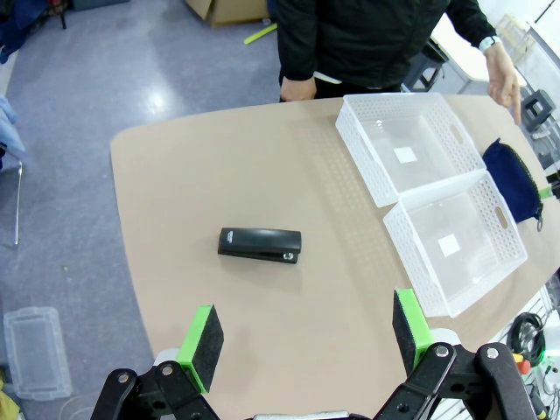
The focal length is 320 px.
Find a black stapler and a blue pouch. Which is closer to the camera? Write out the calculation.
Black stapler: pixel (259, 244), depth ~ 42.6 cm
Blue pouch: pixel (512, 177), depth ~ 64.3 cm
Comparison: 42.6 < 64.3
Answer: black stapler
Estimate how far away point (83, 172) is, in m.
1.359
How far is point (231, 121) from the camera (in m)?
0.557
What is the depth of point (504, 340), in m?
0.666
